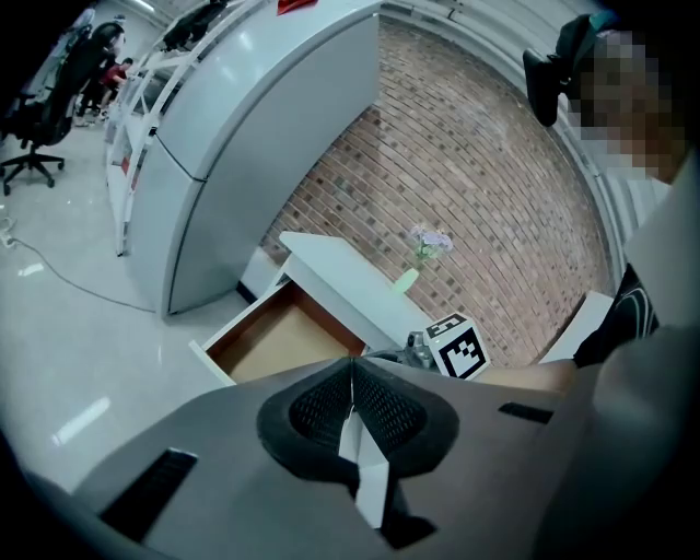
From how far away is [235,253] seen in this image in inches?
31.79

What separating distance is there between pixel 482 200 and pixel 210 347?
4.336 ft

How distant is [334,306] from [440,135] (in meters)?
1.13

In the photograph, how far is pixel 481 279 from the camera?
0.88 metres

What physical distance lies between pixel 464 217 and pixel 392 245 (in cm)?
46.3

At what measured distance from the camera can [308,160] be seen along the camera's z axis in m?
0.74

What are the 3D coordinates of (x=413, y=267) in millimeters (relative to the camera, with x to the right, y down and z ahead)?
(361, -68, 925)

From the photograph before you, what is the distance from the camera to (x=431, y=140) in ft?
2.43

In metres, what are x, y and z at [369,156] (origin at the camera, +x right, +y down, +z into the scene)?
(0.099, -0.700, 0.817)

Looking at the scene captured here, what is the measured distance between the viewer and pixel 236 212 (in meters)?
0.61

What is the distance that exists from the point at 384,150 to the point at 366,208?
36.4 centimetres

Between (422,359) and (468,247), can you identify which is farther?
(468,247)

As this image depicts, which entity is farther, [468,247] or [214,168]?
[468,247]

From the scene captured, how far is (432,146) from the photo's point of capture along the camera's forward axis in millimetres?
748

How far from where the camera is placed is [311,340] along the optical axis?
49.4 centimetres

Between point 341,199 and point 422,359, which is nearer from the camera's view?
point 422,359

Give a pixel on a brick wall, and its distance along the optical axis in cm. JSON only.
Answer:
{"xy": [469, 164], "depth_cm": 73.7}

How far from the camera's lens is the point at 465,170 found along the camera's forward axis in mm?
751

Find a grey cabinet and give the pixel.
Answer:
(252,130)
